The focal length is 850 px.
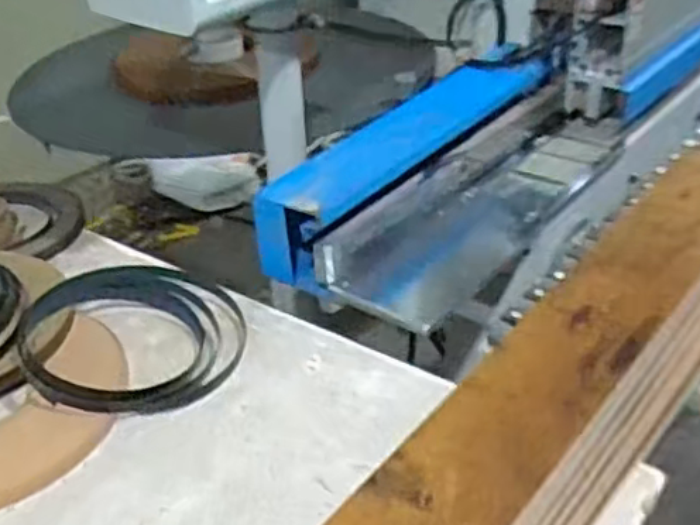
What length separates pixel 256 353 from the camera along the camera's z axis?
0.901 meters

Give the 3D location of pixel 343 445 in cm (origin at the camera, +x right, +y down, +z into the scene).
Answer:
(-0.6, 16.9, 78.7)

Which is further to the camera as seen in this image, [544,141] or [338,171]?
[544,141]

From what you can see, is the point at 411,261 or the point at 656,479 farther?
the point at 411,261

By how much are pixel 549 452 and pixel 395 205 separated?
1.615ft

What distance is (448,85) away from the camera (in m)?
1.198

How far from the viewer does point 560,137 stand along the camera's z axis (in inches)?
49.97

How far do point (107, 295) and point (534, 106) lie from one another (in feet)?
2.194

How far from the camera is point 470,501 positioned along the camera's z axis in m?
0.566

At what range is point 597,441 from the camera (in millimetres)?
656

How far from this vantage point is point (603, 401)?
65.4 centimetres

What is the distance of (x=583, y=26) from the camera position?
3.908 ft

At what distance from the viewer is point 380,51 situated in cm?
159.3

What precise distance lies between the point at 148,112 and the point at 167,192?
3.714 ft

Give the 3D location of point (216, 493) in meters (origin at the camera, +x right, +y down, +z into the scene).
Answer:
(-0.118, 0.204, 0.745)

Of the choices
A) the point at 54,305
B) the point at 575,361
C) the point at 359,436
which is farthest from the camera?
the point at 54,305

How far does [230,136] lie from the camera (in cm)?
171.9

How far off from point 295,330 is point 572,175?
19.79 inches

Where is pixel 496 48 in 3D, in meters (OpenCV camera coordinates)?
(0.226, -0.332, 1.332)

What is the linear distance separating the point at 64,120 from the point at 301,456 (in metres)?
1.019

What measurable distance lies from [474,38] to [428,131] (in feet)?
1.025

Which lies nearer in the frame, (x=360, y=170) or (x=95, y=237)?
(x=360, y=170)

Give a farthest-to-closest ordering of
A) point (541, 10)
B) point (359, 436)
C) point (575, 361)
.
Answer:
point (541, 10) > point (359, 436) > point (575, 361)
